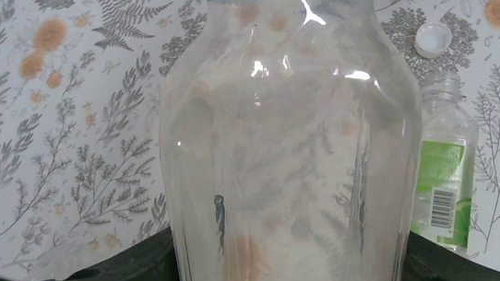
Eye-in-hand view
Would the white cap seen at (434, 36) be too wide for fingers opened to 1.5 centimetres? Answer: Yep
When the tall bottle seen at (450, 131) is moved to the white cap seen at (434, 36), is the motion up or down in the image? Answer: Up
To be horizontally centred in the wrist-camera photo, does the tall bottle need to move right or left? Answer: Left
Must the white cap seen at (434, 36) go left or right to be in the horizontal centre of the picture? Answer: Left
